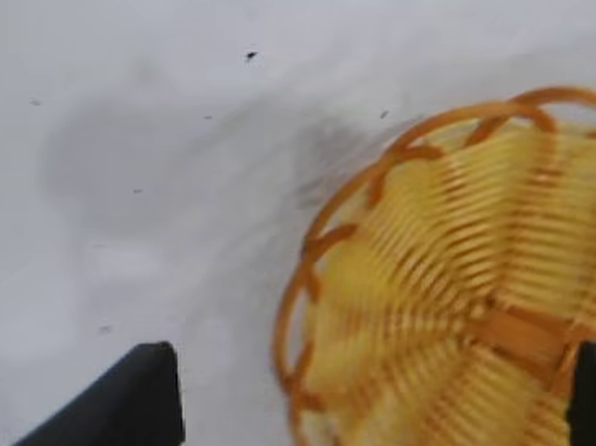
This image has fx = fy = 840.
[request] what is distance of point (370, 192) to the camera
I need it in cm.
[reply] It's about 18.7 centimetres away.
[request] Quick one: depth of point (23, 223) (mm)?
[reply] 232 millimetres or so.
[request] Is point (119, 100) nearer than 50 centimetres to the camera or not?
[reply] yes
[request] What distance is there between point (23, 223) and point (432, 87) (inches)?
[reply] Somewhere around 4.5 inches.
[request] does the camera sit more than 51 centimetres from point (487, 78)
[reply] no
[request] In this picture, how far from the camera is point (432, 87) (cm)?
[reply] I'd say 22.2 centimetres.
